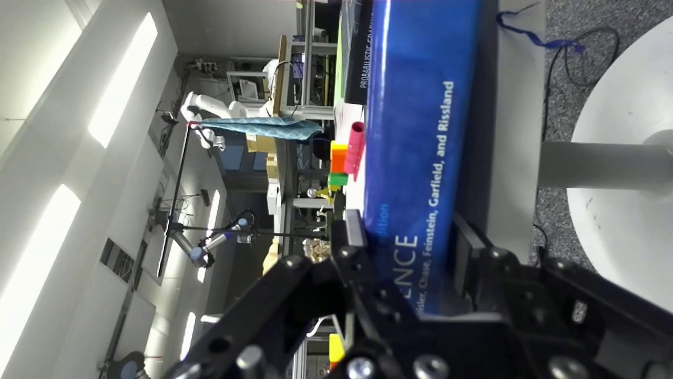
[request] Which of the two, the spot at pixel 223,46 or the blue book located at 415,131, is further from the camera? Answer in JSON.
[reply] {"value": "spot at pixel 223,46"}
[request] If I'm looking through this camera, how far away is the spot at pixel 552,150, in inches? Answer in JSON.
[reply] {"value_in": 29.4}
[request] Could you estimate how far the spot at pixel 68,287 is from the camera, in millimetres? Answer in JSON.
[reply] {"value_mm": 2367}
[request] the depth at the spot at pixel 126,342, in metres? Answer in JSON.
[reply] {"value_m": 3.450}
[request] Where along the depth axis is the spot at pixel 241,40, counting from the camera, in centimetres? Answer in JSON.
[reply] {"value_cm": 474.6}
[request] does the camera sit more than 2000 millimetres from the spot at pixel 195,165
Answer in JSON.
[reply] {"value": true}
